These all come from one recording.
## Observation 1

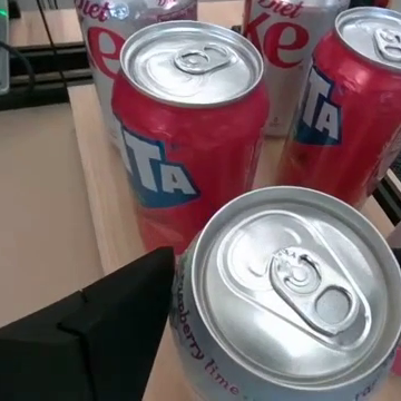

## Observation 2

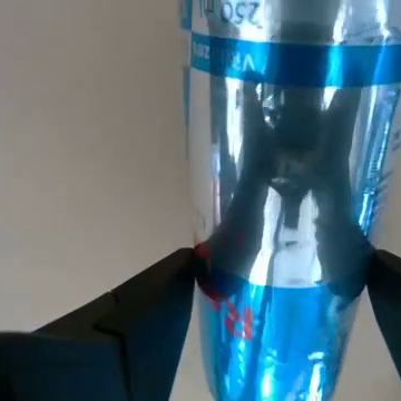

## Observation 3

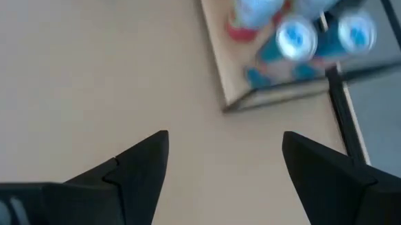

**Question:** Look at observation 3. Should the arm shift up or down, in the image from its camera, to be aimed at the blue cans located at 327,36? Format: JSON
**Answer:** {"value": "up"}

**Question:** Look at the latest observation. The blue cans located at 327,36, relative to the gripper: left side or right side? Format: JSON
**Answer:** {"value": "right"}

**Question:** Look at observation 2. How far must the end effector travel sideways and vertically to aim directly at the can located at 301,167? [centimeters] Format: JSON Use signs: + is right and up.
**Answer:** {"right_cm": 0.0, "up_cm": 3.6}

